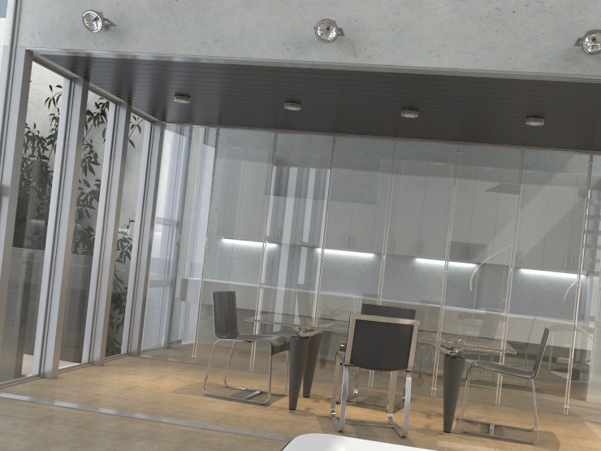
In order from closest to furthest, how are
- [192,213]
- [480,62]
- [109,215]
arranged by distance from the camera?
[480,62], [109,215], [192,213]

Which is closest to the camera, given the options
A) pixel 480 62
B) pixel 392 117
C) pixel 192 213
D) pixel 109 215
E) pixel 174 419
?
pixel 480 62

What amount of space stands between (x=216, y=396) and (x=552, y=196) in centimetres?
396

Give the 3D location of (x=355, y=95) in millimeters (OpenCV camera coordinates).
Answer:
(456, -1079, 6039)

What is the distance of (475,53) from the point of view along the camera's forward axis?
4.96m

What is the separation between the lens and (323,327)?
240 inches

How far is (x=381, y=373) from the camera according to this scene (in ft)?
25.1

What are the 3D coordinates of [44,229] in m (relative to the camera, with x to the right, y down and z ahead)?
(-2.24, 0.04, 6.30)

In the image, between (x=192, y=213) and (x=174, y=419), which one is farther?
(x=192, y=213)

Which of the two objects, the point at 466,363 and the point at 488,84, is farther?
the point at 466,363

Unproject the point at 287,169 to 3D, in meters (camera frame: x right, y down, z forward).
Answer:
(-0.15, -0.62, 8.01)

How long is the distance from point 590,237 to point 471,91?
106 inches

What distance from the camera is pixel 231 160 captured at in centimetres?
812

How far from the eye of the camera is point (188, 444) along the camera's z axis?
185 inches

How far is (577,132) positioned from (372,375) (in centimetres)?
320

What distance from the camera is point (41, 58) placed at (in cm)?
596

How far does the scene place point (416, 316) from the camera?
25.0ft

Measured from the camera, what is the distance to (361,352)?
5.52m

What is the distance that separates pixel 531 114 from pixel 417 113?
38.2 inches

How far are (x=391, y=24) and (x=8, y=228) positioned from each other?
10.7 ft

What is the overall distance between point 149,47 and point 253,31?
809 mm

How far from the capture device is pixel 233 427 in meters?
5.30

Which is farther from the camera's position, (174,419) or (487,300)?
(487,300)
